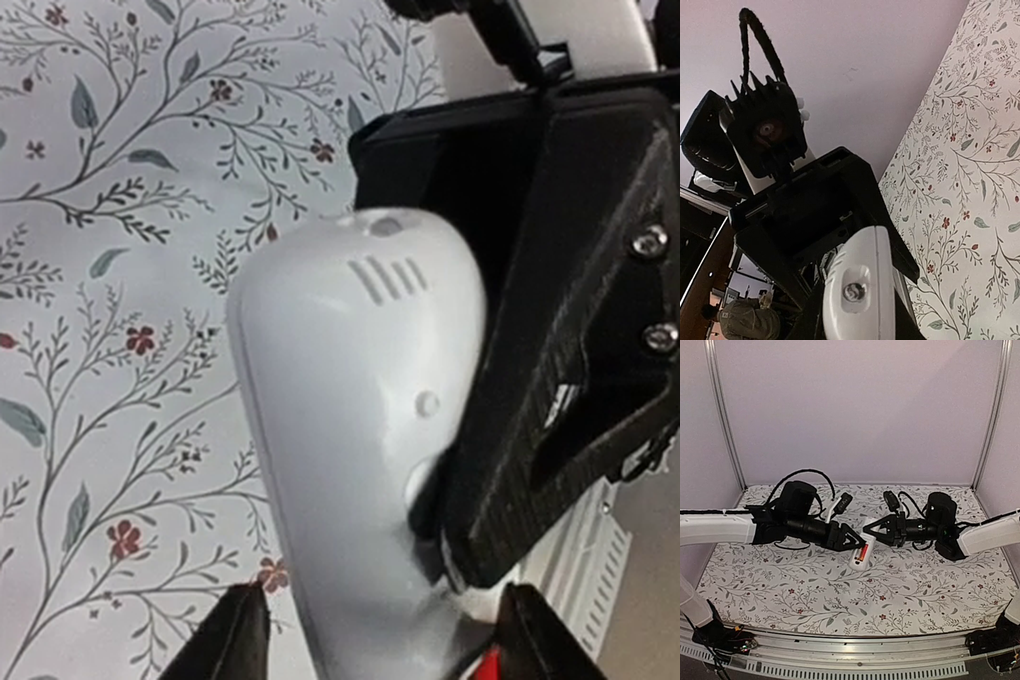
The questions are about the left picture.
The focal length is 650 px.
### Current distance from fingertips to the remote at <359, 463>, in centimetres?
3.6 cm.

